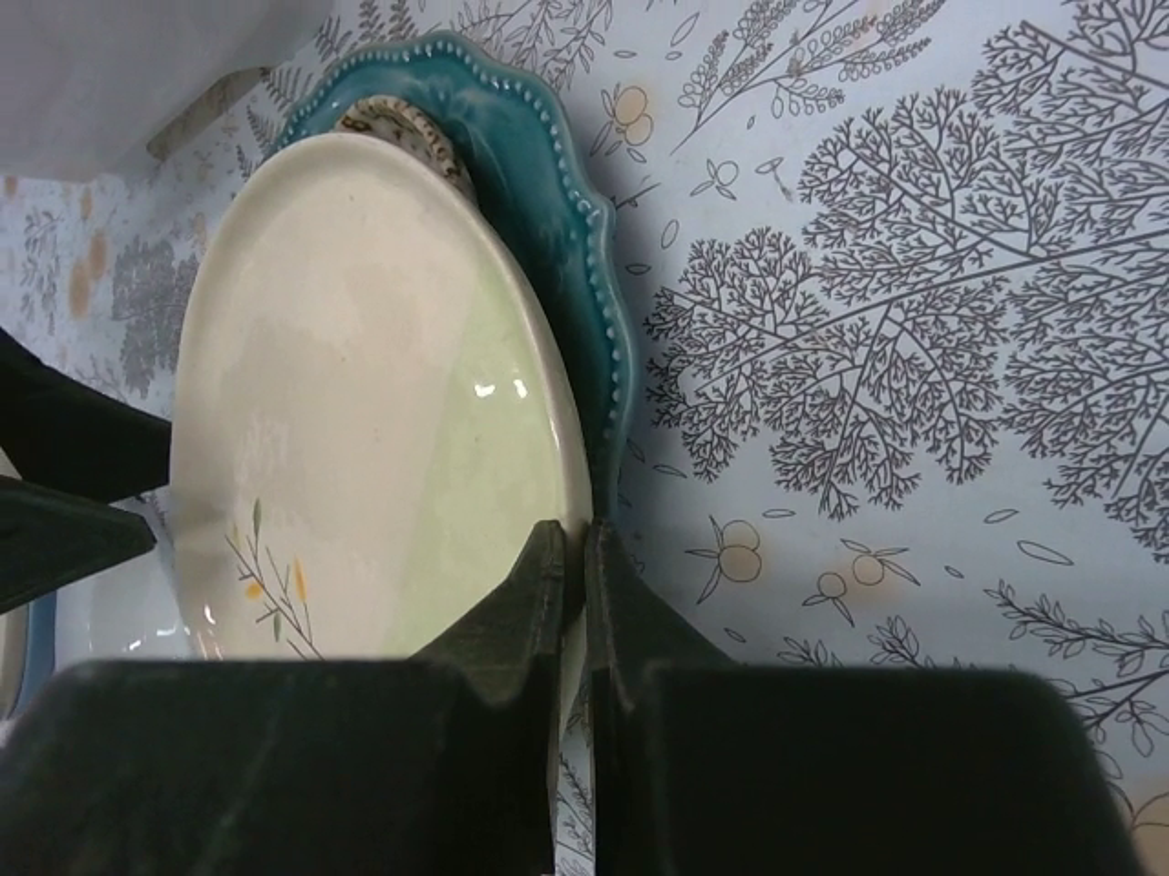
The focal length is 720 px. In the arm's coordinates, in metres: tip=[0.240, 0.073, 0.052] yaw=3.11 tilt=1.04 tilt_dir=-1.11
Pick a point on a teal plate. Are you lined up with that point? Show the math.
Teal plate: at (497, 110)
Going straight down, the gripper lands at: (682, 521)
Offset right in the picture: about -0.031 m
Offset up in the picture: about 0.100 m
Picture right, in the arm's axes = (cos(yaw), sin(yaw)) = (cos(3.11), sin(3.11)) = (-1.000, 0.032)
Picture up, in the arm's axes = (-sin(yaw), cos(yaw)) = (-0.032, -1.000)
Move = offset right * picture right + offset up * picture up = -0.031 * (-1.000, 0.032) + 0.100 * (-0.032, -1.000) = (0.028, -0.101) m
New position = tip + move = (0.240, 0.073) + (0.028, -0.101) = (0.268, -0.028) m
Length of the move = sqrt(0.028^2 + (-0.101)^2) = 0.105 m
Lined up (within 0.02 m)? 0.105 >= 0.02, so no
